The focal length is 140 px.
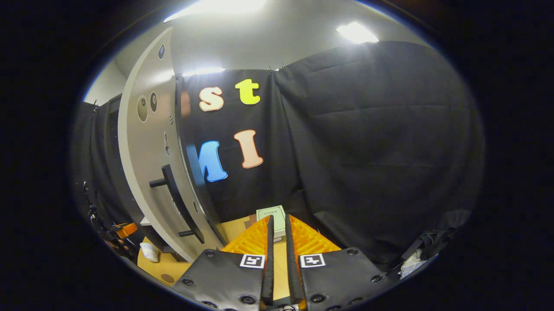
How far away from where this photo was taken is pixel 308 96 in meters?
0.881

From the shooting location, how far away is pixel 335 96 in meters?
0.753

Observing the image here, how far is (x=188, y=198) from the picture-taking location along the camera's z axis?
0.317 m

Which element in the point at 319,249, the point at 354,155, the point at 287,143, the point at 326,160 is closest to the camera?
the point at 319,249

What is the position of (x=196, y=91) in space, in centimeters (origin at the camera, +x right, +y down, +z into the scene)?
(-60.2, -56.8, 78.7)

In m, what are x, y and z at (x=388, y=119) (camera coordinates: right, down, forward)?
(0.614, -0.251, 0.555)

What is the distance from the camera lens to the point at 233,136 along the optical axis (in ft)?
3.088

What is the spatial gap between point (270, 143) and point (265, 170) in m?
0.242

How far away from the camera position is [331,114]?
2.626ft

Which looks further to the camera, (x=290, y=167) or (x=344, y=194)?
(x=290, y=167)

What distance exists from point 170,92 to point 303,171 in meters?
0.896

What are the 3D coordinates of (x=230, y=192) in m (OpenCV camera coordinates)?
(-0.336, 0.270, 0.912)

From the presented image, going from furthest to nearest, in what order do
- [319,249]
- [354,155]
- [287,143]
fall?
[287,143] > [354,155] > [319,249]

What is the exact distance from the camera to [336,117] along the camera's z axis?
779mm

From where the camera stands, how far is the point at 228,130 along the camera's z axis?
0.923 meters

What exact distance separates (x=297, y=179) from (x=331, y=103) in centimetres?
68.6

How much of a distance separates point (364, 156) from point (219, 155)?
926 mm

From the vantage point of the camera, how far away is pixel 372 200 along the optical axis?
66.8 centimetres

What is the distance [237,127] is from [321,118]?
0.599m

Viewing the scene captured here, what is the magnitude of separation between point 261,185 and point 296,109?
0.708 meters

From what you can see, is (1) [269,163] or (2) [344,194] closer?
(2) [344,194]

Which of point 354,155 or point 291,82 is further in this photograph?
point 291,82

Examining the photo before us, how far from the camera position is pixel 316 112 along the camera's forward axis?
86.7 centimetres
